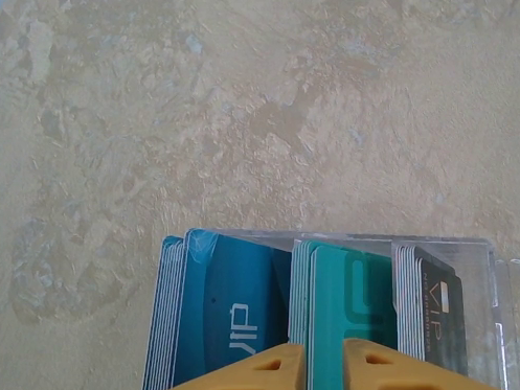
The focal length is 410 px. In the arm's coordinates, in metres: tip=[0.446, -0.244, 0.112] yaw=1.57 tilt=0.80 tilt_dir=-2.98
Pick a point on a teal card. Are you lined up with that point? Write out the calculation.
Teal card: pixel (353, 295)
Spot straight below the gripper: (338, 355)
Offset right in the picture ≈ 0.005 m
Offset up in the picture ≈ 0.019 m
Picture right, in the arm's axes = (cos(yaw), sin(yaw)) = (cos(1.57), sin(1.57)) = (0.001, 1.000)
Picture up, in the arm's axes = (-sin(yaw), cos(yaw)) = (-1.000, 0.001)
Move = offset right * picture right + offset up * picture up = 0.005 * (0.001, 1.000) + 0.019 * (-1.000, 0.001) = (-0.019, 0.005) m
Target = tip + move = (0.446, -0.244) + (-0.019, 0.005) = (0.427, -0.239) m
Length of the move = sqrt((-0.019)^2 + 0.005^2) = 0.01965 m
Lined up (within 0.02 m)? 0.01965 < 0.02, so yes
